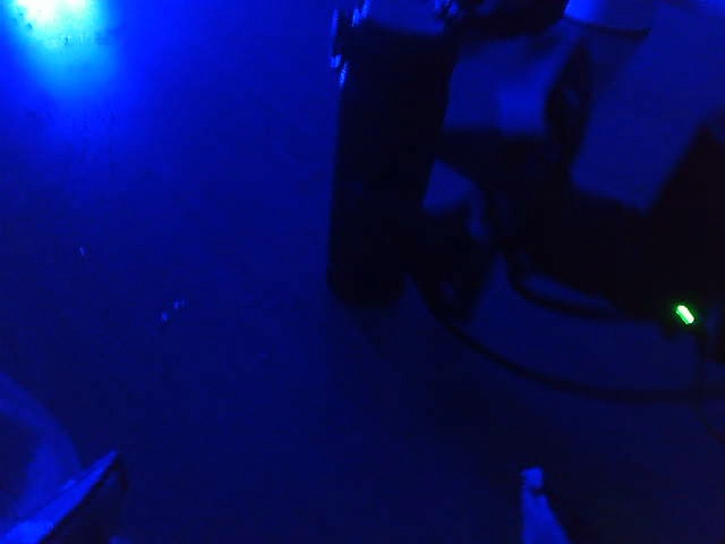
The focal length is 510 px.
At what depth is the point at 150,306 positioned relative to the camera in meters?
0.386

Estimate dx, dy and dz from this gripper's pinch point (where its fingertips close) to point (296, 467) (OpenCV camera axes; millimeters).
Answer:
(-37, 81, 220)

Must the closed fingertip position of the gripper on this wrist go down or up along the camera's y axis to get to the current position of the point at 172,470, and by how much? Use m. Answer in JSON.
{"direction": "down", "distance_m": 0.080}

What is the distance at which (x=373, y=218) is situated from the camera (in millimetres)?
338

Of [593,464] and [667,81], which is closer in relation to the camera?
[593,464]

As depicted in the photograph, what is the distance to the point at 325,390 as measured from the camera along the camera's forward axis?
1.154 ft

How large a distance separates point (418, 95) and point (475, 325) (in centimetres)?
19.2

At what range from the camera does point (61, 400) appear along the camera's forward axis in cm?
33.1

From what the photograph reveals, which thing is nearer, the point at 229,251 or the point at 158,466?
the point at 158,466

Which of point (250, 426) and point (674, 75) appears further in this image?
point (674, 75)

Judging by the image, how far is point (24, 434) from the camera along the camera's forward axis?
1.032ft

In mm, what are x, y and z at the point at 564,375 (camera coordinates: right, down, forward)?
(140, 75, 377)

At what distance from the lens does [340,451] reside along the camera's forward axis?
0.324 meters

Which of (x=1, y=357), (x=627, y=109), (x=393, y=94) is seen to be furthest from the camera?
(x=627, y=109)

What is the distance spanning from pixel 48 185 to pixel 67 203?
0.035m

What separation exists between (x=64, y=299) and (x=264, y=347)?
6.13 inches

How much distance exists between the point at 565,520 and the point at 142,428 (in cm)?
30.1

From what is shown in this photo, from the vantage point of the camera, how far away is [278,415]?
0.337 m

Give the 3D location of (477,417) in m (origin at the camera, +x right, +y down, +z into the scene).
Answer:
(0.071, 0.098, 0.348)

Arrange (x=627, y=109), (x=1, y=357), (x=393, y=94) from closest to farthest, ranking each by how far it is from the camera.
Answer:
(x=393, y=94)
(x=1, y=357)
(x=627, y=109)

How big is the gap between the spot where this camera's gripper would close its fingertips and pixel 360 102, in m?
0.234

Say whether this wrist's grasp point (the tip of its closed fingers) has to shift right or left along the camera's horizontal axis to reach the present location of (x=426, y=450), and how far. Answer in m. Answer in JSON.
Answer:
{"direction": "right", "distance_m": 0.044}

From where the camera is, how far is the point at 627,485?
326 millimetres

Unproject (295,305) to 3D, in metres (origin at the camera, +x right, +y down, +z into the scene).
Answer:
(-0.060, 0.025, 0.399)

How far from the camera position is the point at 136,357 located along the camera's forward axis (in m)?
0.356

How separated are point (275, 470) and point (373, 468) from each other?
2.34 inches

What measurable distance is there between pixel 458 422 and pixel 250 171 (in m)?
0.311
